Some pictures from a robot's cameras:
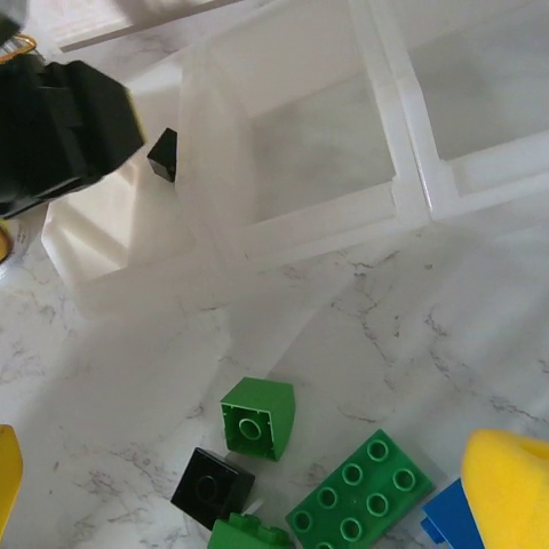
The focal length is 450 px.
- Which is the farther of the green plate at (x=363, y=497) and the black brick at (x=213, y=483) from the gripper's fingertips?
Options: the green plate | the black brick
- the black brick
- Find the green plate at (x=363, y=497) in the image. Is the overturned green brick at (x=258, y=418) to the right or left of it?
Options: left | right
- left
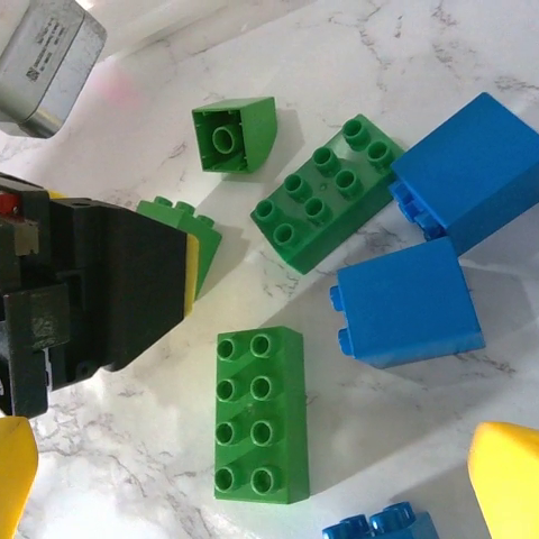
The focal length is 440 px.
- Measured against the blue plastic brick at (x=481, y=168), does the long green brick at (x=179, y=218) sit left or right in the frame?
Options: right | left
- left
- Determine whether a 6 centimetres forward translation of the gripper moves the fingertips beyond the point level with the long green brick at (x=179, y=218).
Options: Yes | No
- No
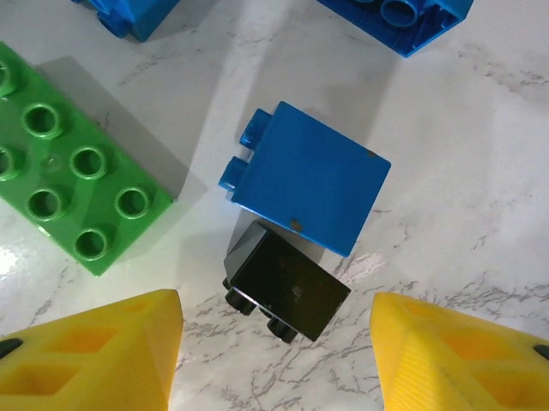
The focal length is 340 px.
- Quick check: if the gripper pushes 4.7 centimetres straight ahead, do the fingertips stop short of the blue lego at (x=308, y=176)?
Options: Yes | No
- No
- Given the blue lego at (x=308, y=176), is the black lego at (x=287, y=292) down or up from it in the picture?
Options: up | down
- down
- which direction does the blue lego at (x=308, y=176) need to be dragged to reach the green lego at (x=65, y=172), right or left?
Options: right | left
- left
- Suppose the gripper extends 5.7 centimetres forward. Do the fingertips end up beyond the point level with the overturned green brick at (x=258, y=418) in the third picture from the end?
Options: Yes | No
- No
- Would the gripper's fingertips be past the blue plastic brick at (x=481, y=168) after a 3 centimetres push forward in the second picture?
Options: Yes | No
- No
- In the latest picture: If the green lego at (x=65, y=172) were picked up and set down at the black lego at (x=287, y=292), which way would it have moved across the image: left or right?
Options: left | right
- right
